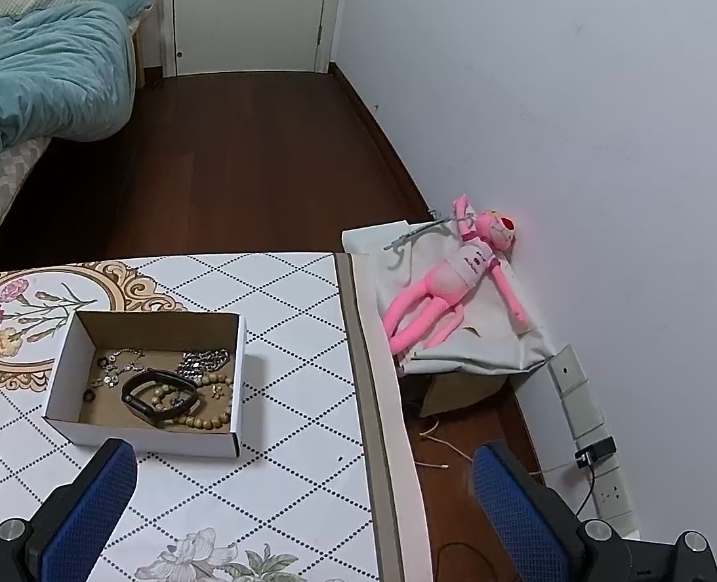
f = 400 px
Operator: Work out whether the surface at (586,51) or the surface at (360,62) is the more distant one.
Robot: I'd go with the surface at (360,62).
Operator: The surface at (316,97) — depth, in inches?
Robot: Roughly 74 inches.
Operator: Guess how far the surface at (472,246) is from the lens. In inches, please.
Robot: Estimated at 33 inches.
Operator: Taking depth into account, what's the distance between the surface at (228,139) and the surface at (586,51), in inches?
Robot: The distance is about 52 inches.
